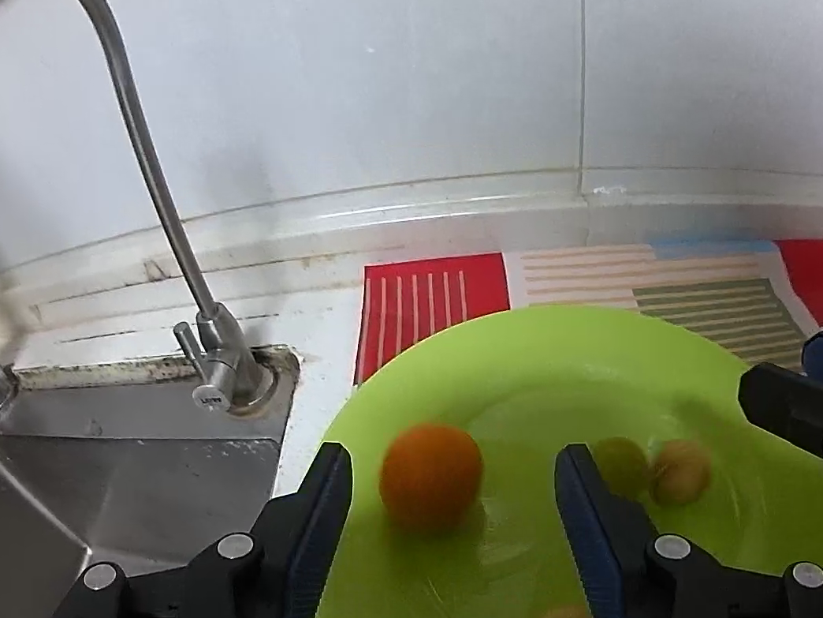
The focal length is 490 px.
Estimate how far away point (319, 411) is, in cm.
24.3
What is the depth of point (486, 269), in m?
0.297
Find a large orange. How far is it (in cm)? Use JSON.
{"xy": [430, 473], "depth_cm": 16.2}
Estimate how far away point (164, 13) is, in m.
0.203
